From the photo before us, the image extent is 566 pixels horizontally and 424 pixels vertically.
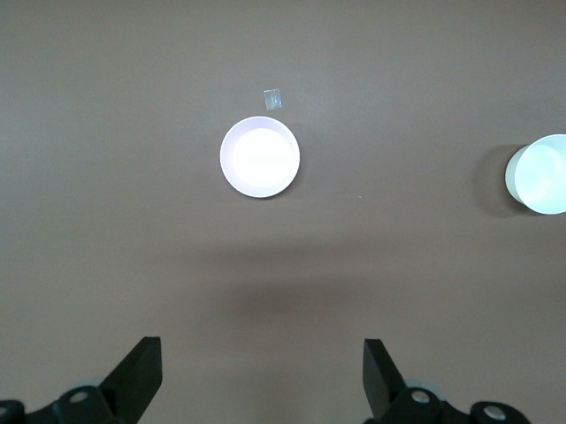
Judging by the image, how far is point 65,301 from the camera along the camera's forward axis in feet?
1.951

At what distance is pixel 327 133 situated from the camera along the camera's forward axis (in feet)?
1.784

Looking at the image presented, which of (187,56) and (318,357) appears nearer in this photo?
(187,56)

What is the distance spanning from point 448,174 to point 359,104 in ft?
0.599

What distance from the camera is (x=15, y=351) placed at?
61.1 centimetres

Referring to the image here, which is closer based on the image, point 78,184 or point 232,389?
point 78,184

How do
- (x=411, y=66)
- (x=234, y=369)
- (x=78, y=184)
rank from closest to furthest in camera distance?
(x=411, y=66), (x=78, y=184), (x=234, y=369)

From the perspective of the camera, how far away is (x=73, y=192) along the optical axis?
22.24 inches

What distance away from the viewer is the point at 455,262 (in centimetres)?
57.0

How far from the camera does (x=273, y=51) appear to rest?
52.6cm

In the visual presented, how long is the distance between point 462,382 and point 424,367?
75mm

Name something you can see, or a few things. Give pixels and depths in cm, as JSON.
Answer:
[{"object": "white bowl", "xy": [539, 174], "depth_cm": 53.8}]

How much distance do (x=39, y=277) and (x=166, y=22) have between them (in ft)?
1.567

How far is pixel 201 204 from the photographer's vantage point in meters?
0.565

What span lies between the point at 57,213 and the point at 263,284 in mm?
368

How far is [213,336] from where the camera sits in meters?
0.600

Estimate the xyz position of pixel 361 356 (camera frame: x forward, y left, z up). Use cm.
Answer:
(59.7, -13.2, -24.6)

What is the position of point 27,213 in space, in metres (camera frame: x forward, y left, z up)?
(0.572, 0.434, 0.004)
